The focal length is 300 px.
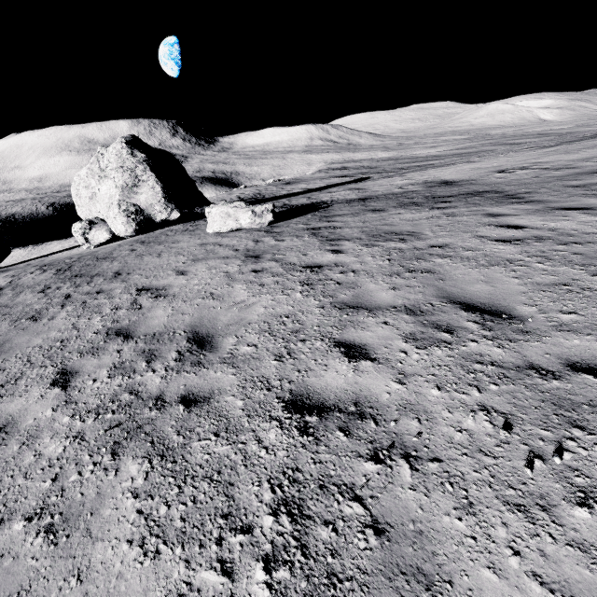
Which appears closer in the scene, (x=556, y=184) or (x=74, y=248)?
(x=556, y=184)

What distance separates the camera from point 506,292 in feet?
14.5

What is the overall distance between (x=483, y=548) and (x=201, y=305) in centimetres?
522

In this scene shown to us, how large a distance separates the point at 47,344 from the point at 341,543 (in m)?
5.93

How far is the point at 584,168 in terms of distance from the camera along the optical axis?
11414mm

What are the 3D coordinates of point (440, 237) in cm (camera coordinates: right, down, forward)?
(339, -146, 711)

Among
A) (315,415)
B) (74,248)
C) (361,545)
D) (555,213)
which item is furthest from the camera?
(74,248)

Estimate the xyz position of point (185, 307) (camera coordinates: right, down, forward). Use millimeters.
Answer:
(-2234, 175, 5883)

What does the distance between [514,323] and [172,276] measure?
7.34 meters

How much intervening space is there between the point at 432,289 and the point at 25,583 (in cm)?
537

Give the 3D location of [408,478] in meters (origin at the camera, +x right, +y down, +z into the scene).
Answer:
(0.83, 1.37, 2.26)

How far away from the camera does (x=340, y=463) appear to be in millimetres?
2463

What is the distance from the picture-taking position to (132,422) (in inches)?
129

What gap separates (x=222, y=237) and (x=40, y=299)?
19.4 feet

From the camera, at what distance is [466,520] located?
198cm

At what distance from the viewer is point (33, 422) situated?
3527 millimetres

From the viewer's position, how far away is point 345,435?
2695 millimetres

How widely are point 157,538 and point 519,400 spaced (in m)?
3.20

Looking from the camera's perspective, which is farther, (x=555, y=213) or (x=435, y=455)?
(x=555, y=213)

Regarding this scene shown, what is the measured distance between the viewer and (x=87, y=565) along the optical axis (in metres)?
2.08

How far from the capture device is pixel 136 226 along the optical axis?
17234 mm

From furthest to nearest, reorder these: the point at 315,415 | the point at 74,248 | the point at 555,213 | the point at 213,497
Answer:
1. the point at 74,248
2. the point at 555,213
3. the point at 315,415
4. the point at 213,497

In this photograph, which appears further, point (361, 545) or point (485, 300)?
point (485, 300)
